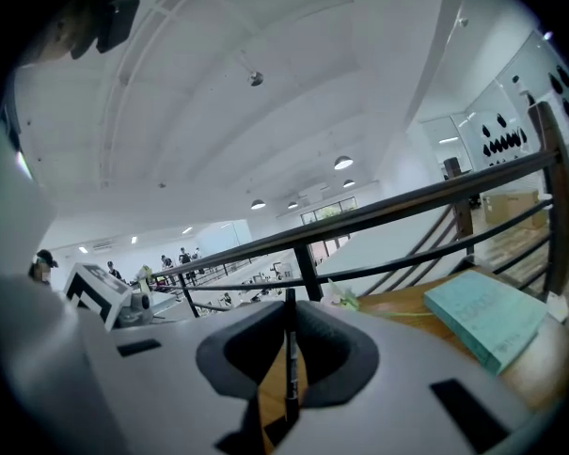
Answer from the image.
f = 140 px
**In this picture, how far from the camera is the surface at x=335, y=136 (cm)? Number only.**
362

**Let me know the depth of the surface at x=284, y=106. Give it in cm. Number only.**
248

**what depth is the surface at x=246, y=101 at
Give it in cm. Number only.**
213

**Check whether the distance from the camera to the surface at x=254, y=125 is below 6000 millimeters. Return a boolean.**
True

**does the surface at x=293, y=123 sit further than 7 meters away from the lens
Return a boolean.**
False

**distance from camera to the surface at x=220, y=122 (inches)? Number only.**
94

